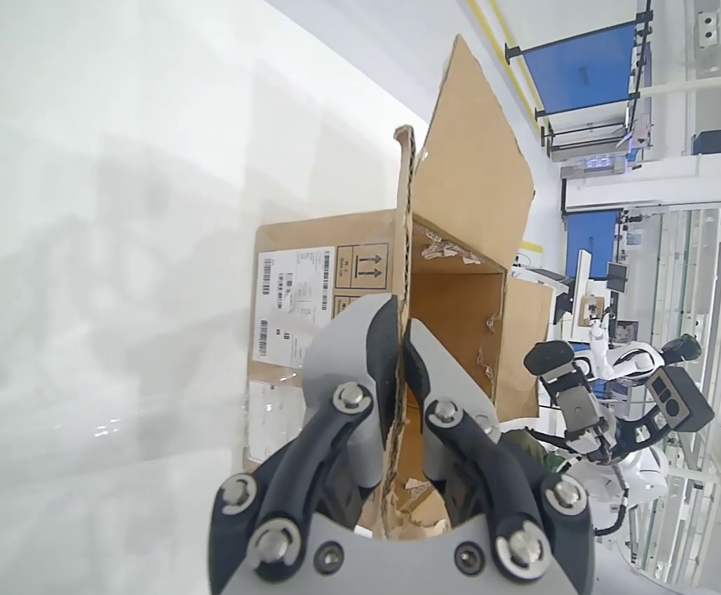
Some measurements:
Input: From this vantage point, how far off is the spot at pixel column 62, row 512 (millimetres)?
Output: 220 mm.
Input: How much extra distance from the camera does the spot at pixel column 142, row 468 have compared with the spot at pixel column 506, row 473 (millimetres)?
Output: 193 mm.
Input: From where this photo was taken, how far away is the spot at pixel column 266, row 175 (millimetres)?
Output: 343 mm.
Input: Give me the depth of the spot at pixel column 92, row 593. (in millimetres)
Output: 227 mm.
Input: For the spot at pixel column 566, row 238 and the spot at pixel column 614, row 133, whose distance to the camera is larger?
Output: The spot at pixel column 566, row 238.
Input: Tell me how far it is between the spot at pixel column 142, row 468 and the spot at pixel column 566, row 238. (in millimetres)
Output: 6627 mm.
